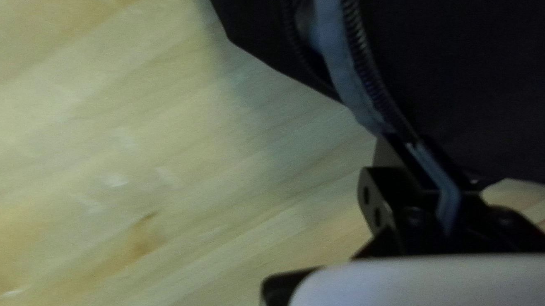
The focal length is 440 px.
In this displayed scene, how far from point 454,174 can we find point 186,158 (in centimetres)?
15.9

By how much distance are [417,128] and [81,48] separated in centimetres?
15.4

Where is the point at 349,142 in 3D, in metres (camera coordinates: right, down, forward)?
(0.049, -0.006, 0.283)

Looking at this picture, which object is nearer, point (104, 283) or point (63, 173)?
point (63, 173)

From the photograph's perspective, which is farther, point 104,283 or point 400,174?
point 104,283

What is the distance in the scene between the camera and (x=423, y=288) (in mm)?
76

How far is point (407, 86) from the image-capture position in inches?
6.18

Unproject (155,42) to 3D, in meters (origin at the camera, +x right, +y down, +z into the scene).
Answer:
(-0.058, -0.054, 0.210)

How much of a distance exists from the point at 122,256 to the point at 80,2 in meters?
0.164

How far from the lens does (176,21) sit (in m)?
0.208

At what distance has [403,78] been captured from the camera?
155mm

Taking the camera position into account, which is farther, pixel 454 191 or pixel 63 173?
pixel 63 173

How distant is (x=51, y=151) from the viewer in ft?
0.732

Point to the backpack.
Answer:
[506,51]

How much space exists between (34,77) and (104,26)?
4.2 cm

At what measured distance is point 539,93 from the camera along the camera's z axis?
173 millimetres

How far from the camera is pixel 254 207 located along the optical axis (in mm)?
289

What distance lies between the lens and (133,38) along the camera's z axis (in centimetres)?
20.6
